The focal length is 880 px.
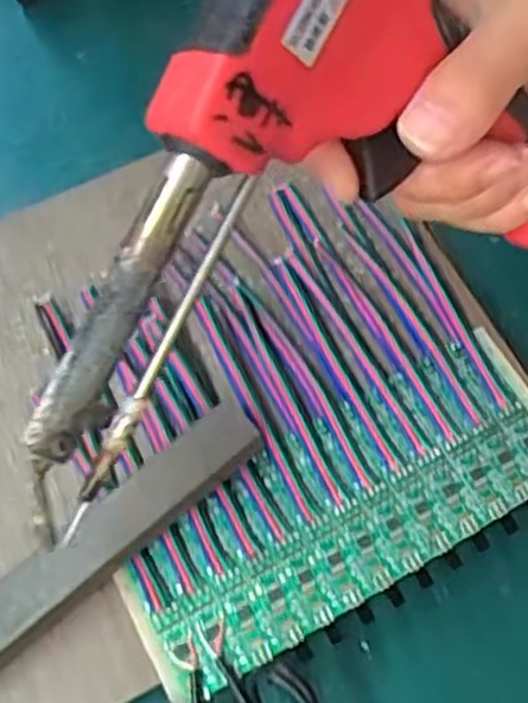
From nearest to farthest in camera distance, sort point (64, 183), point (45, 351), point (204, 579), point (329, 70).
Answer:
point (329, 70), point (204, 579), point (45, 351), point (64, 183)

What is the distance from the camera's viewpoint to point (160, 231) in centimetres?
22.4

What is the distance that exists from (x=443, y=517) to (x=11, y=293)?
19.5 cm

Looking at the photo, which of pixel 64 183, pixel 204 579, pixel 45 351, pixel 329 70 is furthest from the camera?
pixel 64 183

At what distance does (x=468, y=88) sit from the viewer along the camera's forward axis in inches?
9.39

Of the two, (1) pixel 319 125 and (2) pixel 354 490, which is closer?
(1) pixel 319 125

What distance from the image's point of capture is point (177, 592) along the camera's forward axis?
1.031ft

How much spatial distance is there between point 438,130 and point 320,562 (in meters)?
0.157

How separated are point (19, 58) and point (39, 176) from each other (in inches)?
2.94

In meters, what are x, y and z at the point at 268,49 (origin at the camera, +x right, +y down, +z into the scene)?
(0.001, -0.076, 0.217)

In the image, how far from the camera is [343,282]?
35.9cm

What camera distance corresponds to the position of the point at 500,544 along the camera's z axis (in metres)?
0.340

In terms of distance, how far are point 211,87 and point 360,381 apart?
0.511ft

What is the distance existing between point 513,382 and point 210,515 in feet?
0.409

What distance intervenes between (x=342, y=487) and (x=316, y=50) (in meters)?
0.162

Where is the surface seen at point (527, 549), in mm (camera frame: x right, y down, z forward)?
(102, 76, 338)

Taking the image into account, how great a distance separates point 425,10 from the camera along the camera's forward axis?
24.2 centimetres

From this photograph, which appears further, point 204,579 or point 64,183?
point 64,183

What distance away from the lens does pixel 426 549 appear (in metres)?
0.312

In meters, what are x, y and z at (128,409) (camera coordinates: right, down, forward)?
(-0.036, 0.015, 0.239)

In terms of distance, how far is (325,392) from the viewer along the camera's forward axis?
13.19 inches

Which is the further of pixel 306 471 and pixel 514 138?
pixel 306 471

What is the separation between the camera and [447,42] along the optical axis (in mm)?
252
